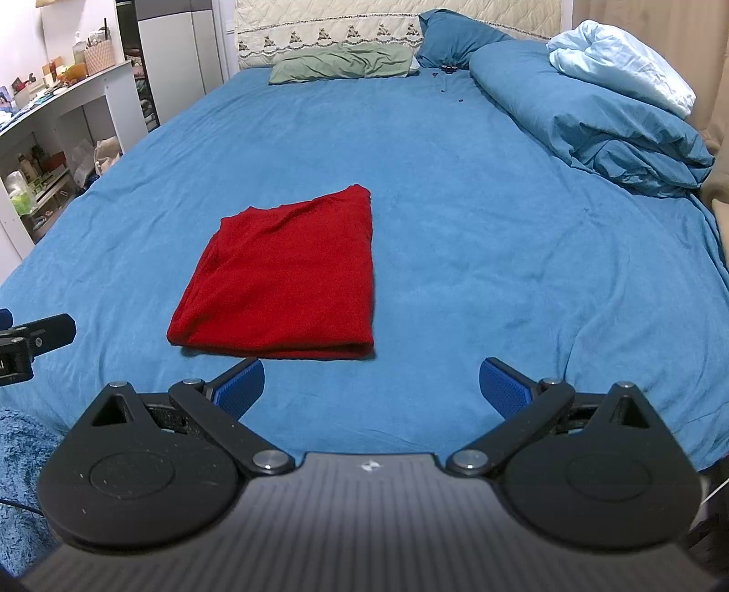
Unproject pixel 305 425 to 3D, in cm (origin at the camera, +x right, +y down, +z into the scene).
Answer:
(-6.1, 12.8, 29.5)

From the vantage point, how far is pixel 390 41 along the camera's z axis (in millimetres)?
1415

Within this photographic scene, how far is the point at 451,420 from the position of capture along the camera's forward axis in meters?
0.30

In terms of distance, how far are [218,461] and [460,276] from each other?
0.42 m

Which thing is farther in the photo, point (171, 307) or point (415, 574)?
point (171, 307)

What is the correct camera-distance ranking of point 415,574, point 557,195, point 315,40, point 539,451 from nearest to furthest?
1. point 415,574
2. point 539,451
3. point 557,195
4. point 315,40

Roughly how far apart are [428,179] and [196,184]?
510 mm

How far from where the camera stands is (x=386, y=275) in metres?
0.44

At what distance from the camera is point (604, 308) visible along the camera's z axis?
37.7 cm

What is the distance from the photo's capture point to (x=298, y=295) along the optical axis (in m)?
0.38

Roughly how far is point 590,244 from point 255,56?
1.83 m

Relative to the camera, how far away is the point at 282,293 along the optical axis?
0.38m

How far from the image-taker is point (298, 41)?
55.69 inches

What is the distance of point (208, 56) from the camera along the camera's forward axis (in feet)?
4.69

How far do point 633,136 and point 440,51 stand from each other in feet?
3.91

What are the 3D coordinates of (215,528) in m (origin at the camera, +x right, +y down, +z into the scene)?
(-0.024, 0.038, 0.039)

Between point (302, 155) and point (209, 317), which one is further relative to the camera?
point (302, 155)

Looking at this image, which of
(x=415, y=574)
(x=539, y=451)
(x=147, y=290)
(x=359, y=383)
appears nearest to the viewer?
(x=415, y=574)

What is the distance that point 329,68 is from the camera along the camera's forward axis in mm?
1271

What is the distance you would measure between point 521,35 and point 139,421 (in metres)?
2.10

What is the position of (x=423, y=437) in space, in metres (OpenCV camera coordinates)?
(0.049, 0.136, 0.286)

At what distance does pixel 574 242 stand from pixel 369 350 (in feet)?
1.29
